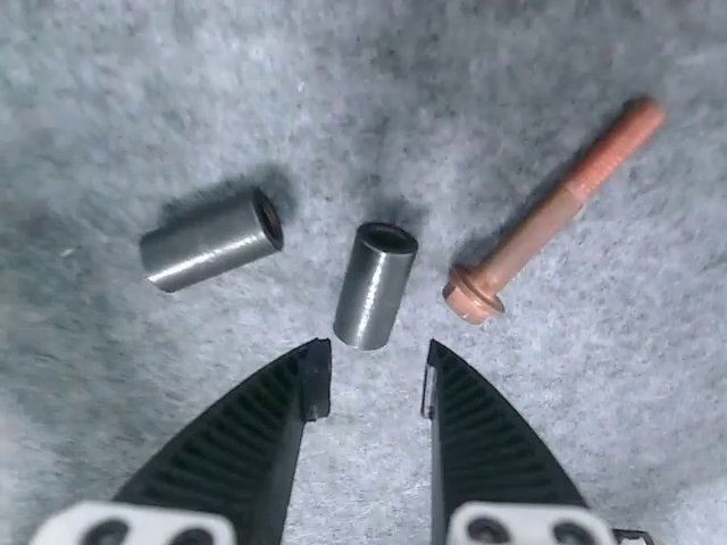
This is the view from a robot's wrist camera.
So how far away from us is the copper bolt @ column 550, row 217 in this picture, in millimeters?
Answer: ~141 mm
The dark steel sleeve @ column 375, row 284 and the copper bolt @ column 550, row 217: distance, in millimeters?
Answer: ~51 mm
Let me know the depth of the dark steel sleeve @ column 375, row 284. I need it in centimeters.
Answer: ~14.1 cm
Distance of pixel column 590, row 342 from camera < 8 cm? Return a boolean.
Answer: false
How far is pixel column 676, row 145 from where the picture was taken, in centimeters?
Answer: ~14.3 cm
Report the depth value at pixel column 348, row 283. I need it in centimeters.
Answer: ~14.6 cm
